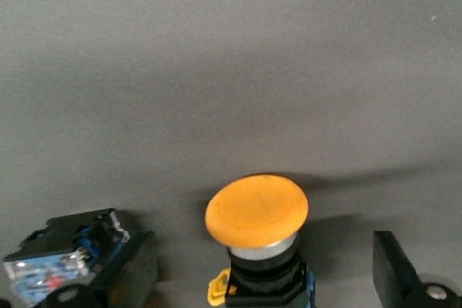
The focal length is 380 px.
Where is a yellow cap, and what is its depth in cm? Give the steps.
Position in the image: (256, 212)
Endpoints: (206, 212), (307, 212)
Span in the image = 307 - 206 = 101 px
Real span ≈ 4.0 cm
Depth = focal length · real span / span in the image = 380 · 4.0 / 101 = 15.0 cm
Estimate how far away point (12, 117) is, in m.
0.158
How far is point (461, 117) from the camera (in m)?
0.146
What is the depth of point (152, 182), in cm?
16.6
